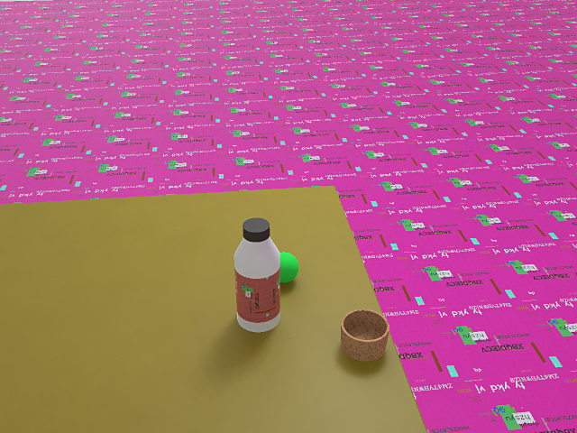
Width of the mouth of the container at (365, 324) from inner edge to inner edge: 0.049 m
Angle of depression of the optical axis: 32 degrees
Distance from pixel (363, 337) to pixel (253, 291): 0.139 m
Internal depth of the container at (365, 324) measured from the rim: 0.025 m
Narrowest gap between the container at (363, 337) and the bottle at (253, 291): 0.078 m
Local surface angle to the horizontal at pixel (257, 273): 90 degrees
